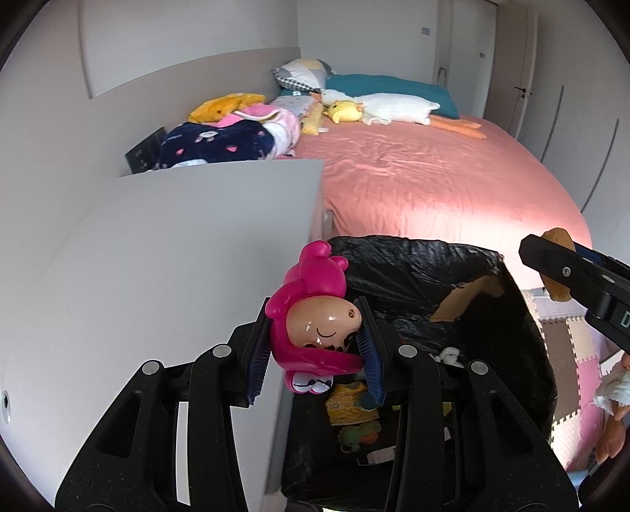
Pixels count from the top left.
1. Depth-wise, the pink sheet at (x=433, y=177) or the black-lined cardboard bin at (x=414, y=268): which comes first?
The black-lined cardboard bin
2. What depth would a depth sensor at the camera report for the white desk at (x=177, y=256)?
~240 mm
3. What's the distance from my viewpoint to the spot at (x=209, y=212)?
~288 mm
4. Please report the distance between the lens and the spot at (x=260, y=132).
~526 mm
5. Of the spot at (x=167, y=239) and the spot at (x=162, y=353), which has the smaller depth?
The spot at (x=162, y=353)
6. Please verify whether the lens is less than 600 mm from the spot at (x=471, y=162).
No
